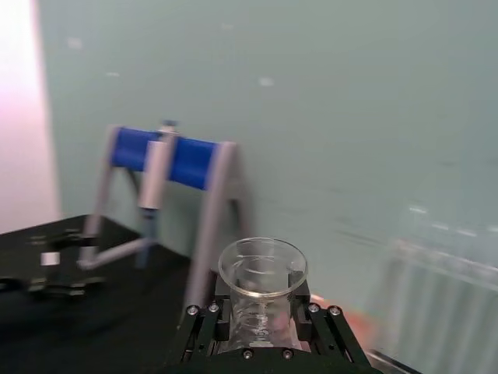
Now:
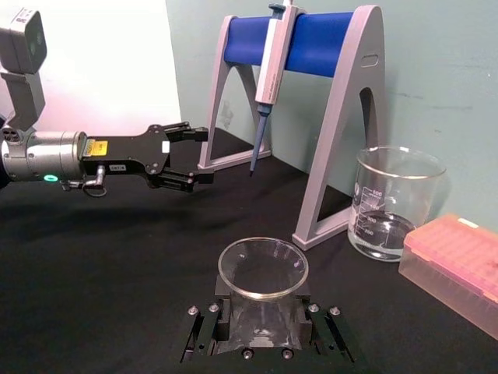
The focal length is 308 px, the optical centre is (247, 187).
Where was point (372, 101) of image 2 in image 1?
[239, 208]
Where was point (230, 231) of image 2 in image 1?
[120, 332]
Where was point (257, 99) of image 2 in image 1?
[144, 205]
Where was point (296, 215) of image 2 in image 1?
[184, 305]
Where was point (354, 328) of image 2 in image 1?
out of view
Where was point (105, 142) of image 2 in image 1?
out of view
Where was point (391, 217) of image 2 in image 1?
hidden
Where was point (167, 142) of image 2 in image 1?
[50, 254]
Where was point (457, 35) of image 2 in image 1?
[290, 163]
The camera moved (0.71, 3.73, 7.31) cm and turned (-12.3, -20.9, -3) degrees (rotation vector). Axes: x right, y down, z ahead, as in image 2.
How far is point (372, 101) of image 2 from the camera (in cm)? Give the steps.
Same point in image 1: (239, 208)
Lens distortion: small
Corrected for the turn = (239, 208) rotated by (12.3, 20.9, 3) degrees = (357, 143)
Shift in y = 143 - 101 = 42 px
Pixels from centre = 143 - 187 = -44 px
Depth = (focal length * move down - pixels from centre * move ahead) / shift = (308 * 3.73 - (-44) * 7.31) / 42 = (1148.84 - (-321.64)) / 42 = 1470.48 / 42 = 35.0 cm
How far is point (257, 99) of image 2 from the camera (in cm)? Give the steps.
Same point in image 1: (144, 205)
Lens distortion: small
Corrected for the turn = (144, 205) rotated by (12.3, 20.9, 3) degrees = (261, 136)
Shift in y = 136 - 99 = 37 px
Pixels from centre = 136 - 187 = -51 px
Depth = (focal length * move down - pixels from centre * move ahead) / shift = (308 * 3.73 - (-51) * 7.31) / 37 = (1148.84 - (-372.81)) / 37 = 1521.65 / 37 = 41.1 cm
